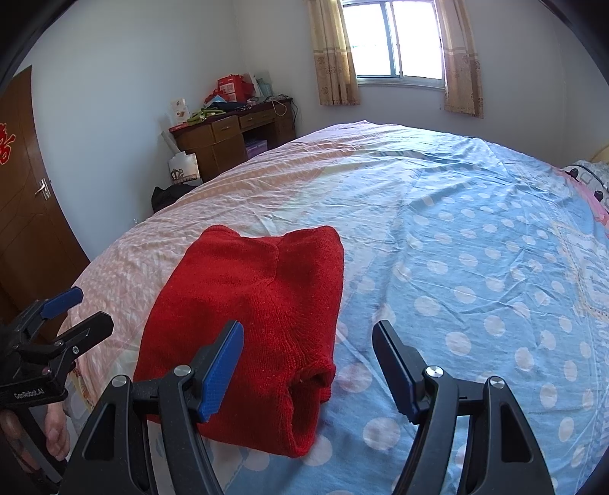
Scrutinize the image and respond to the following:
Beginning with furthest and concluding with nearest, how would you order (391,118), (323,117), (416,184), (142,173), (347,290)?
(323,117), (391,118), (142,173), (416,184), (347,290)

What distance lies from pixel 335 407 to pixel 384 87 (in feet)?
7.389

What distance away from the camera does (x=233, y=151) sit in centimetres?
162.5

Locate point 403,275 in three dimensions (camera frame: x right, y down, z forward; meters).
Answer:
(0.116, 0.018, 0.263)

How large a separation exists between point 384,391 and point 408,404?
0.121 meters

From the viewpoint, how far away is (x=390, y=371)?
0.085 m

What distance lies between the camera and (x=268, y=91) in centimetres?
199.3

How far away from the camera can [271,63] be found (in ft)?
5.855

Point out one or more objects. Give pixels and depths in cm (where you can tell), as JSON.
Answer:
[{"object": "bed sheet", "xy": [457, 248], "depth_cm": 28.4}, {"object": "door", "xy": [27, 190]}]

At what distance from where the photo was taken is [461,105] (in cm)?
121.7

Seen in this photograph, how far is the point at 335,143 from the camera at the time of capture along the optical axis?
753 millimetres

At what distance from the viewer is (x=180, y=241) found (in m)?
0.373

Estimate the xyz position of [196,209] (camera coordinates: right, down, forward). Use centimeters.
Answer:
(-24.1, -11.1, 45.9)

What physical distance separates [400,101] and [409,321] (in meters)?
2.109

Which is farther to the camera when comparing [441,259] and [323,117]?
[323,117]

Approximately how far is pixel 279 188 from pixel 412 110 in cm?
184.6

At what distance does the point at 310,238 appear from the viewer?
0.234m

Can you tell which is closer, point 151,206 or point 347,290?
point 347,290
